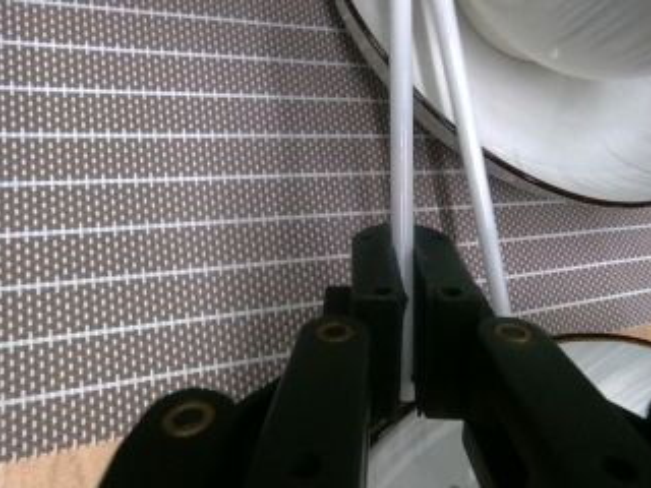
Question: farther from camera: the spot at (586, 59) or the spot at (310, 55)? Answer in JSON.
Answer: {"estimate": "spot at (310, 55)"}

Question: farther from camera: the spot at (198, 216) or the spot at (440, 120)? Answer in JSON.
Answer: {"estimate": "spot at (198, 216)"}

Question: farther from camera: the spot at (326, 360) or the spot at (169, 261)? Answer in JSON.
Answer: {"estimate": "spot at (169, 261)"}

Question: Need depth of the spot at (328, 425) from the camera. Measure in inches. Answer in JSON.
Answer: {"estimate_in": 2.0}

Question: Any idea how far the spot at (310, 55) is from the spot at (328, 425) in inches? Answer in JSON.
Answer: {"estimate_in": 4.8}

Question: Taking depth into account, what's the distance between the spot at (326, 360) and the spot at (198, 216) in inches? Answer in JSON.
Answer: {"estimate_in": 2.9}

